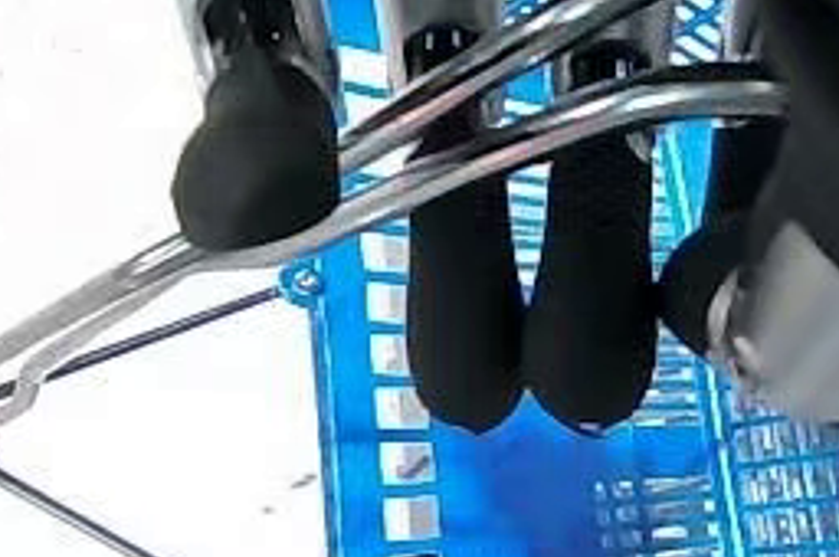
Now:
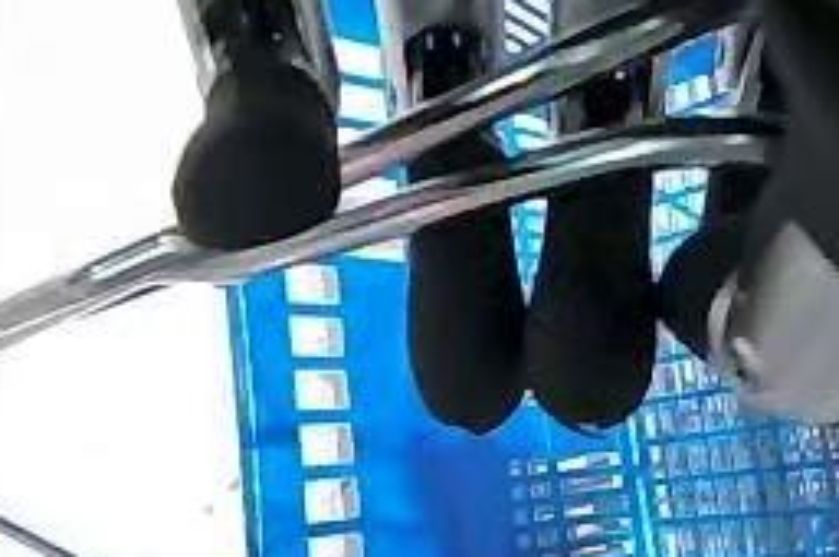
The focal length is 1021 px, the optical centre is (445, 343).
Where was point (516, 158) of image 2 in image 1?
moved
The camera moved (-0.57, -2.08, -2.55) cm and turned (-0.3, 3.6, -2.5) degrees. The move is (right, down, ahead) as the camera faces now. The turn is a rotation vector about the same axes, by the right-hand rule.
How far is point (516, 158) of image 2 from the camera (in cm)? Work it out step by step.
In image 1: it moved, so can't triangulate
Depth by eye ≈ 12.2 cm
